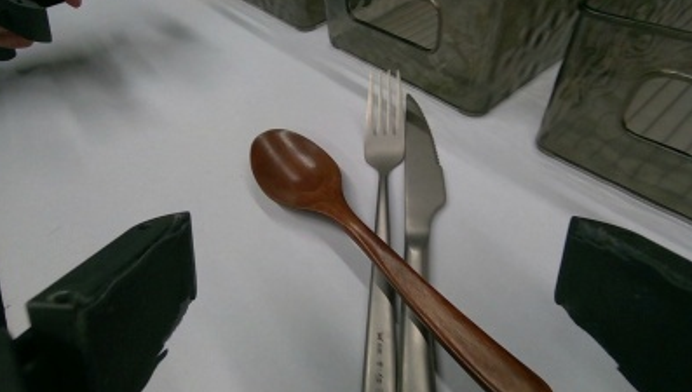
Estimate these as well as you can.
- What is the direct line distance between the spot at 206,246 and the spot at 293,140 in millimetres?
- approx 73 mm
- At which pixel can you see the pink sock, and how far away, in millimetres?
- This photo doesn't show any pink sock.
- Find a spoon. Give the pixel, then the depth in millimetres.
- 377,250, 162 mm
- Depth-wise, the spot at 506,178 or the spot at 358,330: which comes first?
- The spot at 358,330, I think.
